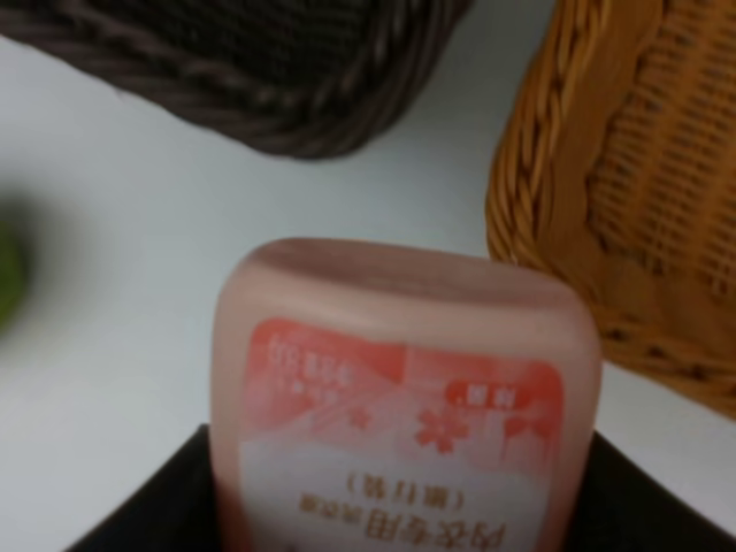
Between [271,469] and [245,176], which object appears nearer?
[271,469]

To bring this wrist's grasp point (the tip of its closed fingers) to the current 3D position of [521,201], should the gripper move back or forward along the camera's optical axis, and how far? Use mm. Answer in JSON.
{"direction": "forward", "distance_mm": 100}

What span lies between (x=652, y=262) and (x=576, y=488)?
20.3 centimetres

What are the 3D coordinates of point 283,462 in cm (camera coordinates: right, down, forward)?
(-1.1, 2.5, 9.6)

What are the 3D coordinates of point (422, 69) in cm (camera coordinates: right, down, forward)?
(1.6, -5.9, 19.5)

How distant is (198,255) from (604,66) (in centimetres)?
17.1

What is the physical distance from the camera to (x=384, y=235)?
0.282m

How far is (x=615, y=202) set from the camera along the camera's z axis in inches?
10.88

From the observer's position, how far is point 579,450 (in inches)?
3.74

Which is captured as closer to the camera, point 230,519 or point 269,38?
point 230,519

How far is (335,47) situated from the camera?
0.289 meters

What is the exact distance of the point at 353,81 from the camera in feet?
0.654

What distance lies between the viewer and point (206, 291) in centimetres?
28.9

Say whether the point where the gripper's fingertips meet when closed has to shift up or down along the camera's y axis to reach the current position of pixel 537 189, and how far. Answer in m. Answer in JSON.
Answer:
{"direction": "up", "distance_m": 0.059}

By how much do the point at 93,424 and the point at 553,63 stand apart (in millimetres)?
226

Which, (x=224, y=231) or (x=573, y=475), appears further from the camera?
(x=224, y=231)

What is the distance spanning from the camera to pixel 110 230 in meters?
0.296

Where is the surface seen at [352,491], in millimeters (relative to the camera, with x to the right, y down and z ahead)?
(-2, 28, 93)

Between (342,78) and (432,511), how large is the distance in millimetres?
141

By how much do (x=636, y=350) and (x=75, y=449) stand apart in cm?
22.3

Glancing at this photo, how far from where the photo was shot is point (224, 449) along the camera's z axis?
0.101m

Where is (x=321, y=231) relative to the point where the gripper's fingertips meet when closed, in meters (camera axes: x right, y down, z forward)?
(-0.023, -0.051, 0.164)

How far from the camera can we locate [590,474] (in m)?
0.102

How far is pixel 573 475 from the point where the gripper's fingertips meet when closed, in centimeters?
3.3

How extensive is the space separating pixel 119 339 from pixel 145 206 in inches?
2.25
